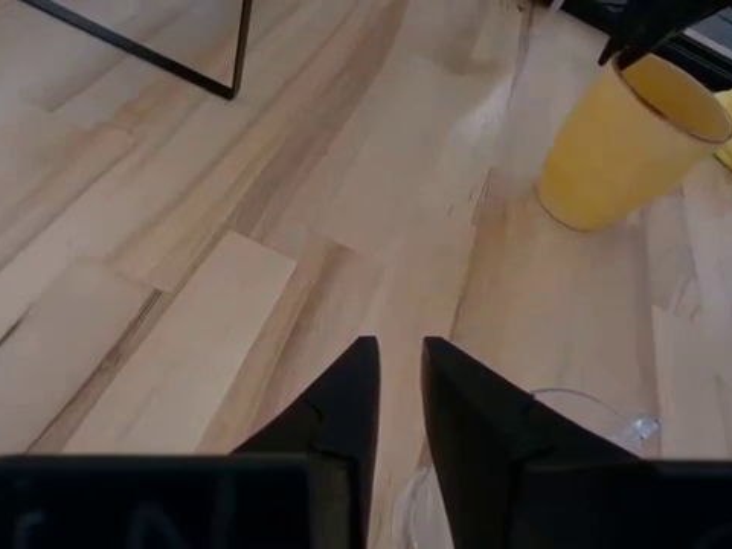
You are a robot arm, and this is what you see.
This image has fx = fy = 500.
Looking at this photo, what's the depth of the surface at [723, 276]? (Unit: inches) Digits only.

15.9

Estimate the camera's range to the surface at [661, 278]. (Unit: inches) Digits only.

14.7

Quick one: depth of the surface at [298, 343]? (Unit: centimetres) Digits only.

24.5

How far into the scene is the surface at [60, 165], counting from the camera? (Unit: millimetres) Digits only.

258

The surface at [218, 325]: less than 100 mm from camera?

Nope.

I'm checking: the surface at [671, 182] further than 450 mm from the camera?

Nope.

